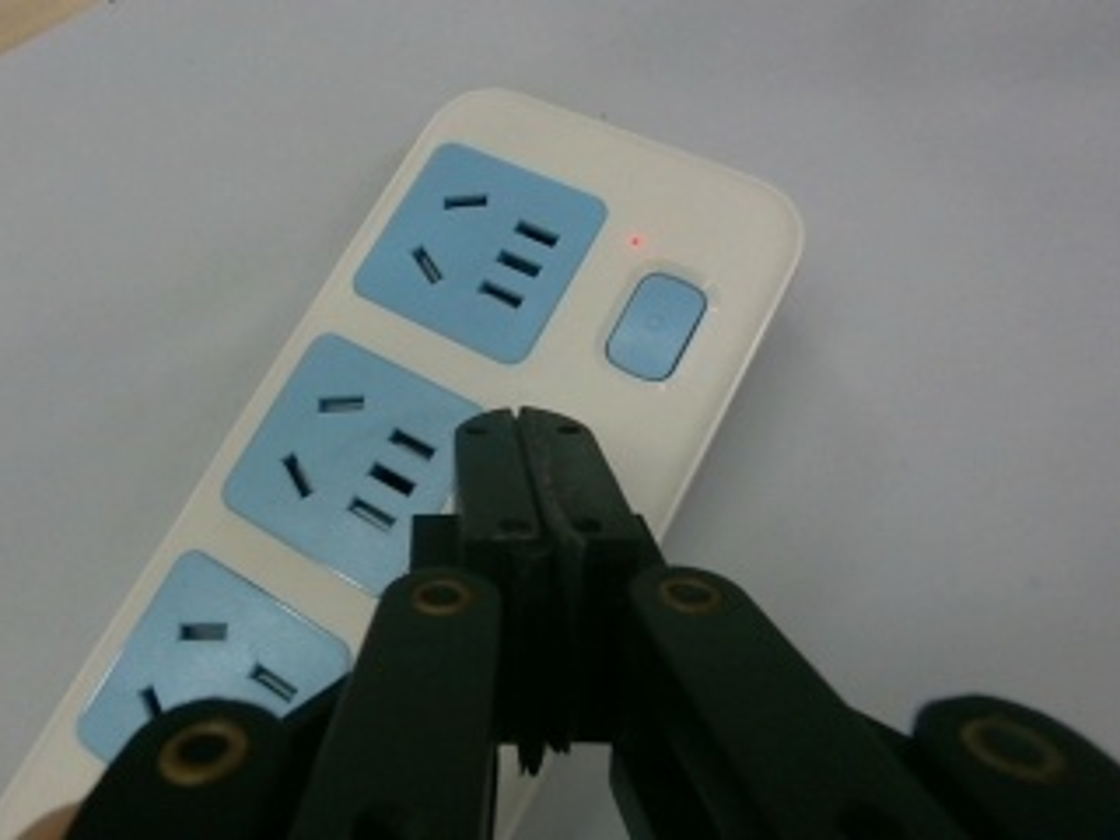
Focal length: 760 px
Query: Width across the blue switch, please. [meters] No need to be exact. Reply in plain English.
Result: The blue switch: about 0.01 m.
Query: How far from the power strip at (561, 278) is the blue switch at (649, 341) in meters? No need to be exact. Reply in plain English.
Result: The distance is about 0.02 m.
